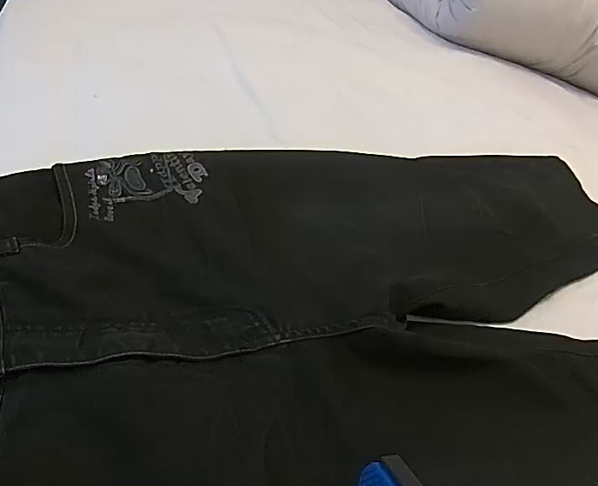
Q1. Next, the distance between point (236, 343) and the bed at (243, 74). Answer in a sentence.
A1. The segment joining point (236, 343) and the bed at (243, 74) has a length of 0.447 metres.

Q2. Guess how far the bed at (243, 74) is from the lens. Answer in a sentence.
A2. From the lens, the bed at (243, 74) is about 0.687 metres away.

Q3. depth of point (343, 67)
Tell me briefly.
A3. The depth of point (343, 67) is 0.791 metres.

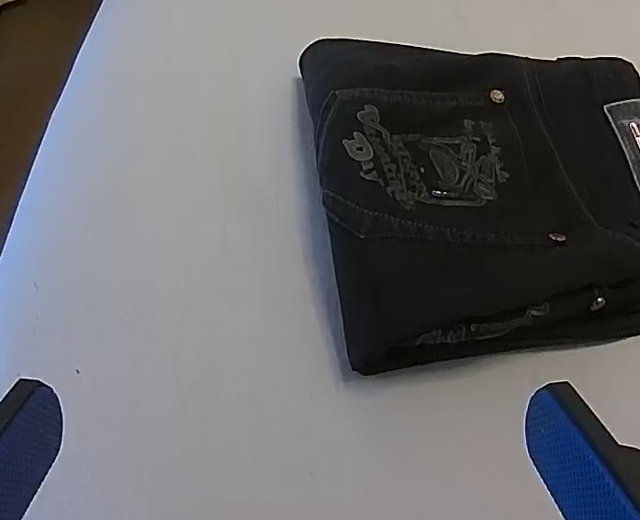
Q4. Next, the distance between point (134, 220) and the lilac bed sheet at (264, 19). Answer in a sentence.
A4. The segment joining point (134, 220) and the lilac bed sheet at (264, 19) has a length of 0.231 metres.

Q5. Guess how far point (260, 61) is from the lens. Tell me briefly.
A5. From the lens, point (260, 61) is about 0.407 metres away.

Q6. depth of point (134, 220)
Tell me briefly.
A6. The depth of point (134, 220) is 0.310 metres.

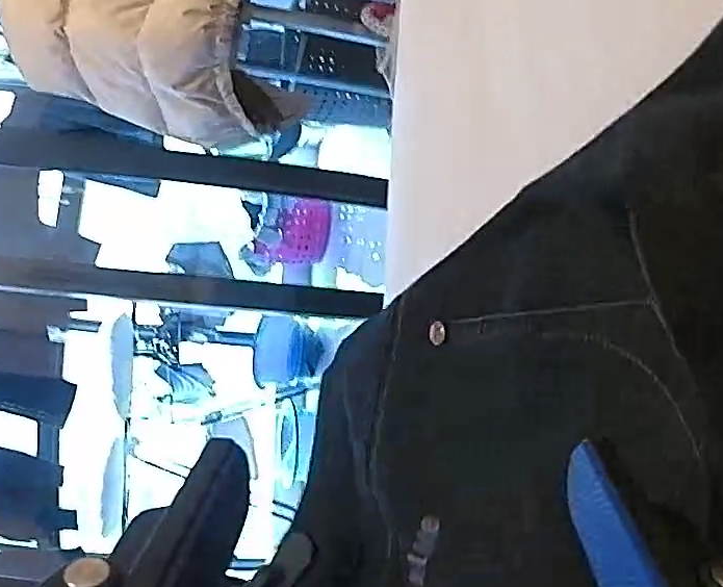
Q7. Next, the distance between point (79, 519) and point (385, 453). Answer in a sentence.
A7. The segment joining point (79, 519) and point (385, 453) has a length of 2.602 metres.

Q8. Guess how far point (79, 519) is from the lens. Tell me briefly.
A8. From the lens, point (79, 519) is about 2.415 metres away.

Q9. depth of point (17, 57)
Tell me briefly.
A9. The depth of point (17, 57) is 1.050 metres.

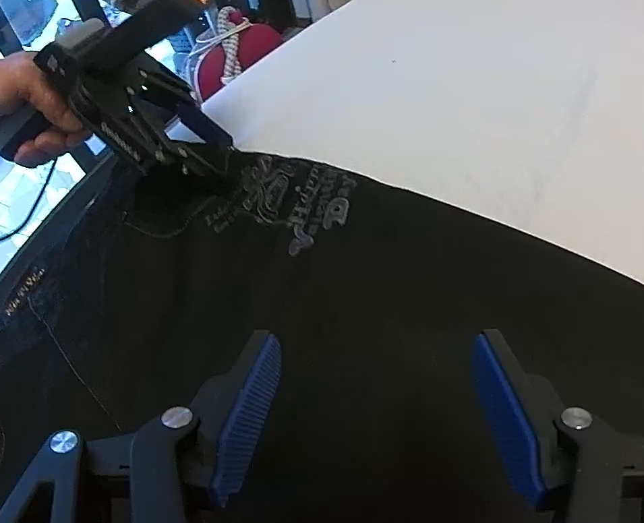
Q10. Next, the distance between the bed at (575, 86) and point (354, 482). Answer in a sentence.
A10. The segment joining the bed at (575, 86) and point (354, 482) has a length of 0.349 metres.

Q11. Guess how far the bed at (575, 86) is from the lens. Answer in a sentence.
A11. From the lens, the bed at (575, 86) is about 0.291 metres away.

Q12. depth of point (354, 482)
Tell me briefly.
A12. The depth of point (354, 482) is 0.177 metres.

